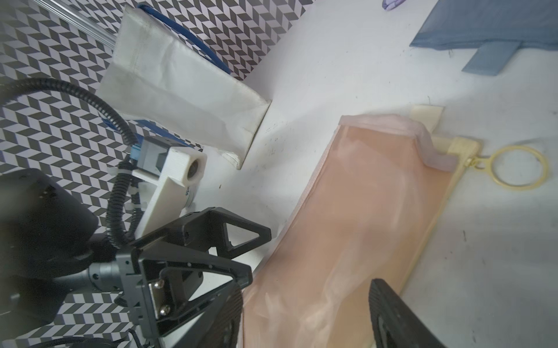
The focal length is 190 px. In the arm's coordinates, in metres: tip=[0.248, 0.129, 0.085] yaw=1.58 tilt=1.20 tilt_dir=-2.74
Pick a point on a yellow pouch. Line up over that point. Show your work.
Yellow pouch: pixel (465, 144)
Where the gripper would land: (367, 300)
Gap right in the image: about 0.087 m
Gap up in the image: about 0.078 m
Image right, in the arm's axes = (cos(yaw), sin(yaw)) = (cos(1.58), sin(1.58)) = (-0.009, 1.000)
Image up, in the arm's axes = (-sin(yaw), cos(yaw)) = (-1.000, -0.009)
Move = gap right * image right + gap up * image up = 0.087 * (-0.009, 1.000) + 0.078 * (-1.000, -0.009) = (-0.079, 0.086) m
New position = tip + move = (0.248, 0.129) + (-0.079, 0.086) = (0.169, 0.215) m
Length of the move = sqrt((-0.079)^2 + 0.086^2) = 0.117 m
Lined up before the move (within 0.02 m)? 0.117 >= 0.02, so no
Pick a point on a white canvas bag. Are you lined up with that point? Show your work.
White canvas bag: pixel (181, 99)
Where the gripper would land: (367, 300)
Gap right in the image: about -0.214 m
Gap up in the image: about 0.285 m
Image right, in the arm's axes = (cos(yaw), sin(yaw)) = (cos(1.58), sin(1.58)) = (-0.009, 1.000)
Image up, in the arm's axes = (-sin(yaw), cos(yaw)) = (-1.000, -0.009)
Move = gap right * image right + gap up * image up = -0.214 * (-0.009, 1.000) + 0.285 * (-1.000, -0.009) = (-0.283, -0.217) m
New position = tip + move = (0.248, 0.129) + (-0.283, -0.217) = (-0.035, -0.088) m
Length of the move = sqrt((-0.283)^2 + (-0.217)^2) = 0.357 m
Lined up (within 0.02 m)? 0.357 >= 0.02, so no
